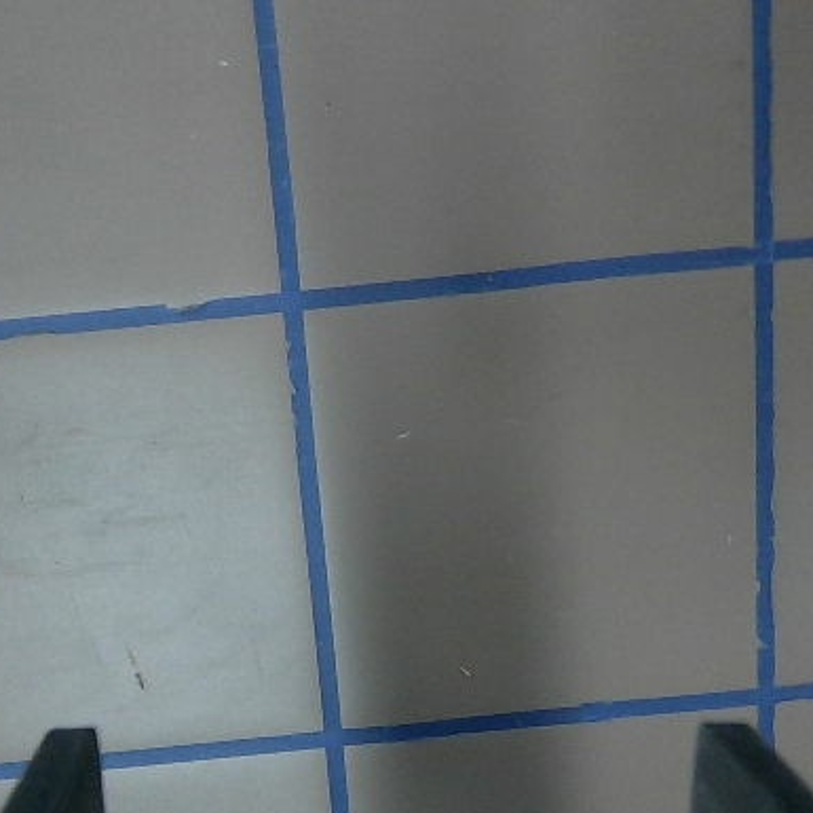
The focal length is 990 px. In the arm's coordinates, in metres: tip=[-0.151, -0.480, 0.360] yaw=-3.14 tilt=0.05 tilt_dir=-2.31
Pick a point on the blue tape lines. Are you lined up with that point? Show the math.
Blue tape lines: at (313, 526)
Where the gripper would land: (342, 458)
Gap right in the image ≈ -0.015 m
Gap up in the image ≈ -0.036 m
Image right, in the arm's axes = (cos(yaw), sin(yaw)) = (cos(-3.14), sin(-3.14)) = (-1.000, -0.002)
Image up, in the arm's axes = (-sin(yaw), cos(yaw)) = (0.002, -1.000)
Move = gap right × image right + gap up × image up = -0.015 × (-1.000, -0.002) + (-0.036) × (0.002, -1.000) = (0.015, 0.036) m
New position = tip + move = (-0.151, -0.480) + (0.015, 0.036) = (-0.136, -0.444) m
Length of the move = √(0.015² + 0.036²) = 0.039 m
Lined up (within 0.02 m)? 0.039 ≥ 0.02, so no
